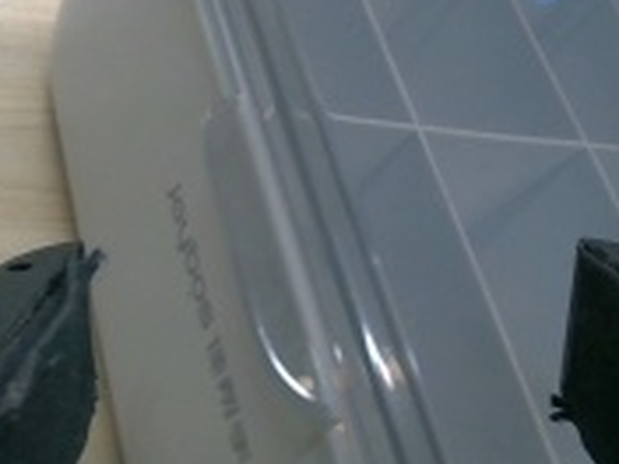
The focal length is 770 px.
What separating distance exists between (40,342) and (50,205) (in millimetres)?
102

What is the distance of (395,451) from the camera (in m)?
0.09

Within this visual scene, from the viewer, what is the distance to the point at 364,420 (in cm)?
8.7

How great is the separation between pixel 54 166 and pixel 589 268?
5.01 inches

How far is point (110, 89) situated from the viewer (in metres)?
0.14

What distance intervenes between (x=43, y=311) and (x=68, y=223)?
97 millimetres

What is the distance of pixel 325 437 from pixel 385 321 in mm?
15

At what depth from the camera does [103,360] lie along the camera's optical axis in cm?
15.6

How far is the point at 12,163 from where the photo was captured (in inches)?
6.81

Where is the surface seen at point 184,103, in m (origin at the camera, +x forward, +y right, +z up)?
(0.119, -0.020, 0.020)

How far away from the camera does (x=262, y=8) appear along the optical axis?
0.352 ft

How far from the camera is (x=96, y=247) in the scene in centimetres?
15.2

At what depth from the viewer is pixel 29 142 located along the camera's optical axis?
17.8cm

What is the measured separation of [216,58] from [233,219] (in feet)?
0.08

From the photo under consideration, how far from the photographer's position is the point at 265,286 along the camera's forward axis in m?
0.10

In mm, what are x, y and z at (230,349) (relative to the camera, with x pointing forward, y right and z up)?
(108, -11, -17)

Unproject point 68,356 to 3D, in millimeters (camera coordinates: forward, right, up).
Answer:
(86, -28, -14)

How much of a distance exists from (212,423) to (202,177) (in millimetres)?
37
